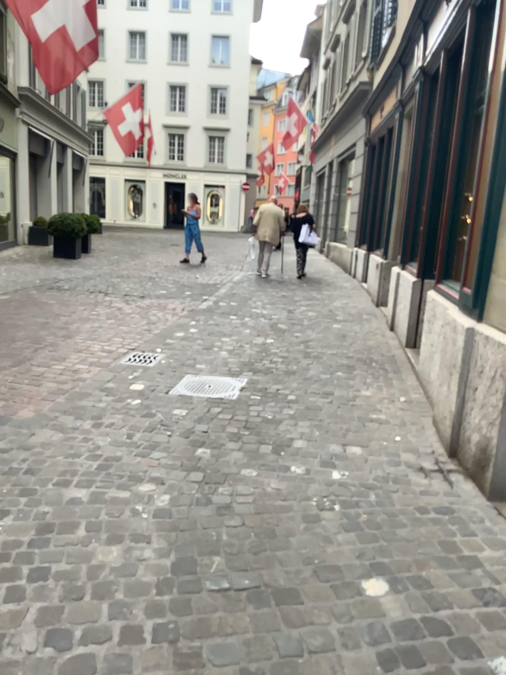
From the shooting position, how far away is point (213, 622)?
1.86 metres

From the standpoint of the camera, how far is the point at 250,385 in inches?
172

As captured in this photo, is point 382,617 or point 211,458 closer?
point 382,617

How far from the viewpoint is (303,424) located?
362 centimetres

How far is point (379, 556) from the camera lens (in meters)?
2.23

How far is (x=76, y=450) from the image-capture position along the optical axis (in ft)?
10.1

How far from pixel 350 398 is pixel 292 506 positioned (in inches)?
65.6

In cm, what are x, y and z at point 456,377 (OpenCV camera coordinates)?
(114, 26, 309)

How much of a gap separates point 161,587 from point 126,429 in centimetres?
148

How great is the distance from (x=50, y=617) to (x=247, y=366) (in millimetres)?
3148

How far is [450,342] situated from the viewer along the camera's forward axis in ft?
10.6

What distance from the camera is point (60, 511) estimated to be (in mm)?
2475

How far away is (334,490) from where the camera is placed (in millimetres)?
2773

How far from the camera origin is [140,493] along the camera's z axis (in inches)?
104

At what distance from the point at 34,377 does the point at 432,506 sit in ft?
9.98

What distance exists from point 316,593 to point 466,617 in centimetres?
52

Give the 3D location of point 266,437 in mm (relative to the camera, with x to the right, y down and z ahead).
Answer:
(87, 657, 3385)

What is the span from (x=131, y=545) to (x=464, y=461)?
6.07ft

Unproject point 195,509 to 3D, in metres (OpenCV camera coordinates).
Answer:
(-0.26, 0.81, 2.53)
